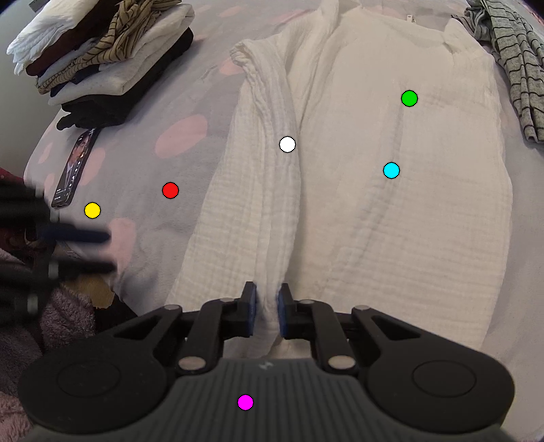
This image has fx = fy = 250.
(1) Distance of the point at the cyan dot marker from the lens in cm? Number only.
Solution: 19.3
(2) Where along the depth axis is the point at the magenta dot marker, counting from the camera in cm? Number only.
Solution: 4.6
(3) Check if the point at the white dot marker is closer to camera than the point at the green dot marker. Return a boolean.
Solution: True
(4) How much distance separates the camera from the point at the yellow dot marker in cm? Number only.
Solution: 29.3
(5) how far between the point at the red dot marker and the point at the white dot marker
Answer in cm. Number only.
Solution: 14.4
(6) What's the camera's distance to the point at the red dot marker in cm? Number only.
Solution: 25.6
